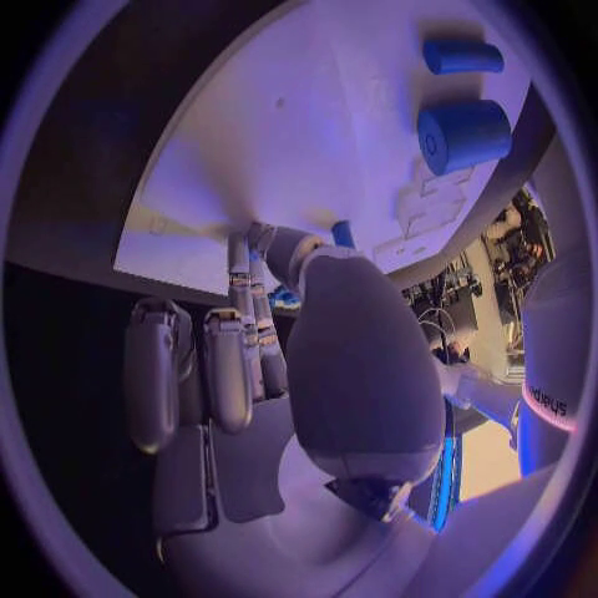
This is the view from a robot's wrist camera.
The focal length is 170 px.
* **larger camera distance pixel (x=300, y=196) or pixel (x=290, y=157):** Pixel (x=300, y=196).
* **pixel (x=341, y=123) distance from viewpoint:** 7.0 cm.
* **pixel (x=327, y=213) observed depth:** 13.8 cm.
* **pixel (x=429, y=185) distance to camera:** 9.9 cm.
